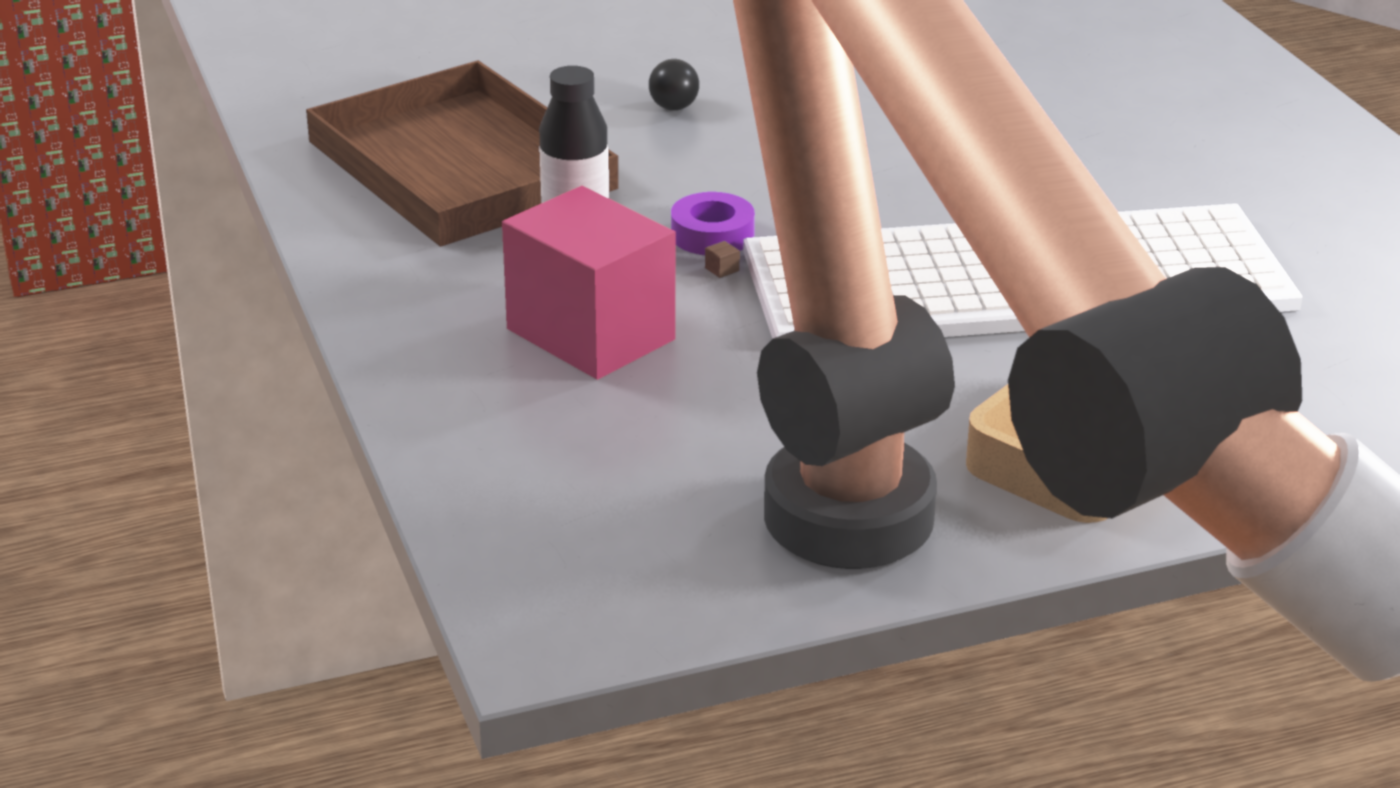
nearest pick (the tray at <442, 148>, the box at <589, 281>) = the box
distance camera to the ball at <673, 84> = 1.85 metres
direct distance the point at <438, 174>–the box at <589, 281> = 0.31 metres
